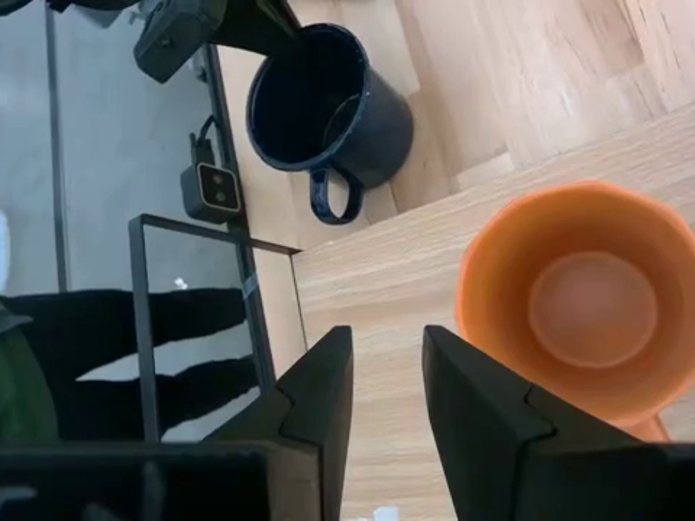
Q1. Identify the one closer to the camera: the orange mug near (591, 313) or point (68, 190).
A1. The closer one is the orange mug near (591, 313).

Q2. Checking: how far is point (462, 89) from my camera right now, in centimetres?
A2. Estimated at 34.6 cm.

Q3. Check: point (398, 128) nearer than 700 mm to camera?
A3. Yes.

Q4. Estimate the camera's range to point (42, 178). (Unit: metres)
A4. 2.403 m or so.

